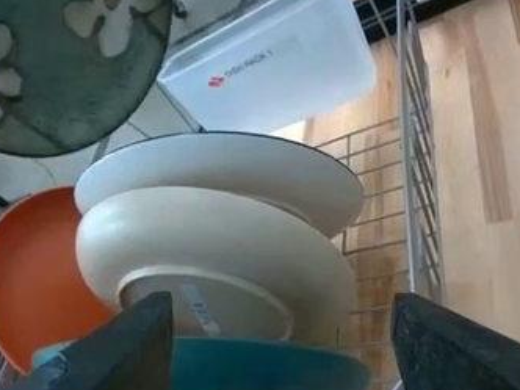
**Question for the scene: gripper goes 0.073 meters ahead in its facing direction — is the white bowl seen at (199, 243) still beyond it?
[a] No
[b] Yes**
[b]

**How far off is the blue plate seen at (245, 382) from the fingertips in each gripper direction?
[a] left by 0.01 meters, down by 0.09 meters and forward by 0.09 meters
[b] left by 0.01 meters, up by 0.09 meters and forward by 0.09 meters**
[a]

**To center the gripper on the white bowl seen at (199, 243), go left or right?
[a] right
[b] left**
[b]

